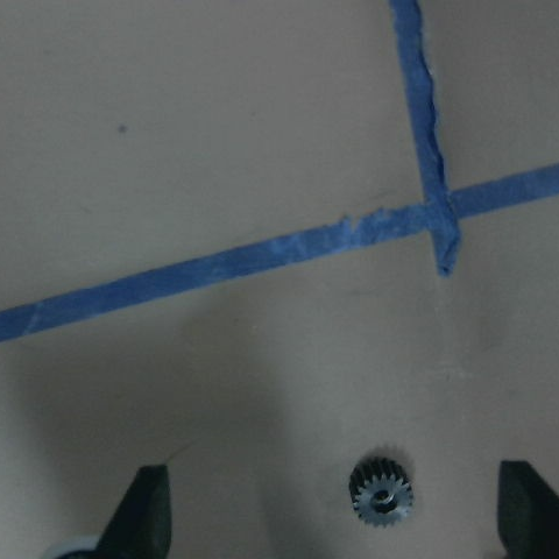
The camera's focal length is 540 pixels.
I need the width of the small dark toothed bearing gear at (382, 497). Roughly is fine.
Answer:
2 cm.
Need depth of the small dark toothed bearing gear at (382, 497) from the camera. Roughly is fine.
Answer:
20 cm.
